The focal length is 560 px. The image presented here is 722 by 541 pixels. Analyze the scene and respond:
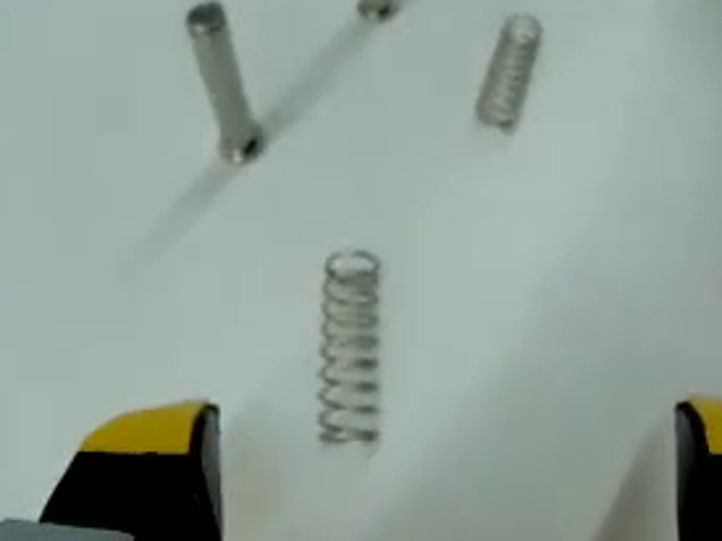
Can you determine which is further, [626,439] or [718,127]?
[718,127]

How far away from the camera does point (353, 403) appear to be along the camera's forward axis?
0.147m

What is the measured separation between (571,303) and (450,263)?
0.038m

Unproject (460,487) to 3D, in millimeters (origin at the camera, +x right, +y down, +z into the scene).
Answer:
(24, 57, 135)

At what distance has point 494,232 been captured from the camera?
16.8 centimetres

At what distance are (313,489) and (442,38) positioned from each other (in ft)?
0.564

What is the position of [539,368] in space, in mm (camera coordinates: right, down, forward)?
(48, 29, 148)

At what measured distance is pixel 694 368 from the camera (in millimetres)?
143

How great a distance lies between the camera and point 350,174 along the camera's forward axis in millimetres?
180

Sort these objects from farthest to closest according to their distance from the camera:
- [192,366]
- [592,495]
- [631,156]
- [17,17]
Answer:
[17,17] > [631,156] > [192,366] > [592,495]

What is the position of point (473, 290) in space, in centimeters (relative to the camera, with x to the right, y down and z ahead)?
(3.2, 0.6, 16.0)

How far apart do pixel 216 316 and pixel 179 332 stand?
0.040ft

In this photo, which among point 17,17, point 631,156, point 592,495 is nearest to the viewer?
point 592,495

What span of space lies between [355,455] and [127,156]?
0.128 metres

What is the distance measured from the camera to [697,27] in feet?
0.687

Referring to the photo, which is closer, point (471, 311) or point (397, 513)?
point (397, 513)

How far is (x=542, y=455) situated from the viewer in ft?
0.450

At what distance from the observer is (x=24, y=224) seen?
175 mm

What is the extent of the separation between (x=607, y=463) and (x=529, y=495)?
0.023m

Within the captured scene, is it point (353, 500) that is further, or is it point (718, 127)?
point (718, 127)

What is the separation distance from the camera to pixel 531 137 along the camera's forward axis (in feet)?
0.601

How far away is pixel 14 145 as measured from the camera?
0.627ft

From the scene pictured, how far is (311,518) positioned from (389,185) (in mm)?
104
